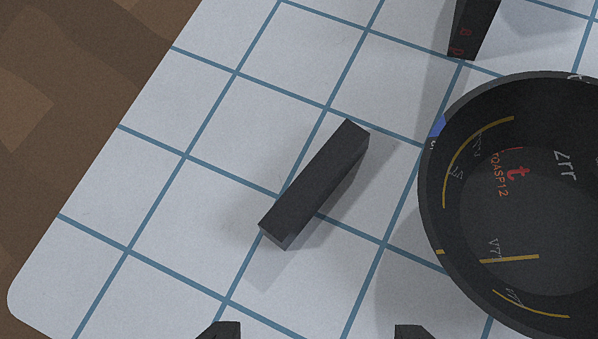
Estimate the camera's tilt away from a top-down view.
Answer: 22 degrees
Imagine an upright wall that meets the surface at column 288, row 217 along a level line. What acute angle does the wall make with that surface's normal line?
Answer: 0 degrees
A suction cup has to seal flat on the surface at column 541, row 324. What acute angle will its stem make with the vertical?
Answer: 58 degrees
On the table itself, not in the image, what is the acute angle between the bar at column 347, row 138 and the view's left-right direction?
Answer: 51 degrees
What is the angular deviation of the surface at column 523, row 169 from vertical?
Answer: 90 degrees
